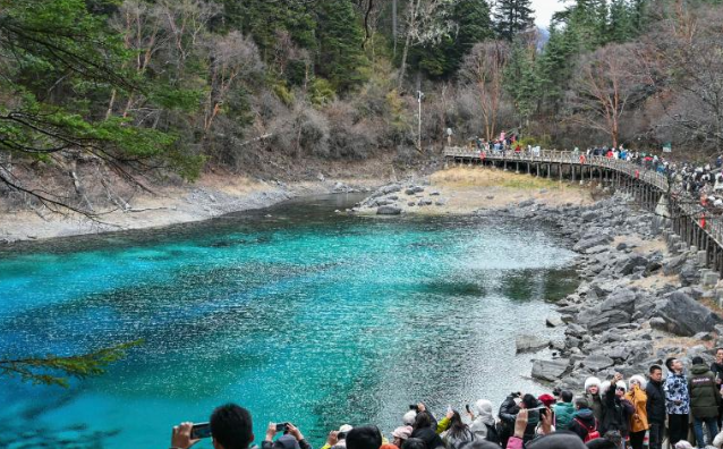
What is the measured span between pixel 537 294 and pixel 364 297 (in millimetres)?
4873

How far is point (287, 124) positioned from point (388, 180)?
867 centimetres

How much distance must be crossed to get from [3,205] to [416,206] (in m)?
20.1

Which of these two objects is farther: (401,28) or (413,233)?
(401,28)

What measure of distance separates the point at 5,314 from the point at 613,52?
3820 centimetres

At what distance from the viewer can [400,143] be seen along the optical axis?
54.6 metres

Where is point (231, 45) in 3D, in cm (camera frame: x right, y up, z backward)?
(-717, 983, -3948)

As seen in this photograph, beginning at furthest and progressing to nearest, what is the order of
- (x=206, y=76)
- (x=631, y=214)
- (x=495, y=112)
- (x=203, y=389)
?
(x=495, y=112) → (x=206, y=76) → (x=631, y=214) → (x=203, y=389)

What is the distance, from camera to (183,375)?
13250 millimetres

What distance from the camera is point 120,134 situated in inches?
195

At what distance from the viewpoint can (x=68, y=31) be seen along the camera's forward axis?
452 cm

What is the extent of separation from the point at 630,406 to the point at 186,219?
1131 inches

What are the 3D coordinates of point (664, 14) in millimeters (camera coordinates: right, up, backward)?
(15344, 10652, -37821)

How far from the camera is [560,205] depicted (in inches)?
1473

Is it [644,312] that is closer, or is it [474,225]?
[644,312]

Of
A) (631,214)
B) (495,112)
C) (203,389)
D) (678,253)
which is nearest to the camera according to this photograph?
(203,389)

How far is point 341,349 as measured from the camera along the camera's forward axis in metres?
14.8

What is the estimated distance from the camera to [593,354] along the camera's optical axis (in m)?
13.8

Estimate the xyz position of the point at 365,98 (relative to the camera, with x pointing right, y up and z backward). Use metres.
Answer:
(0.26, 9.31, -53.34)

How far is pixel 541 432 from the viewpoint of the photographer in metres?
5.22

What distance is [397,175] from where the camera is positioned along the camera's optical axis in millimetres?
52412

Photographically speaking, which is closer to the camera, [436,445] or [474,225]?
[436,445]

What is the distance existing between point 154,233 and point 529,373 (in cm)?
2123
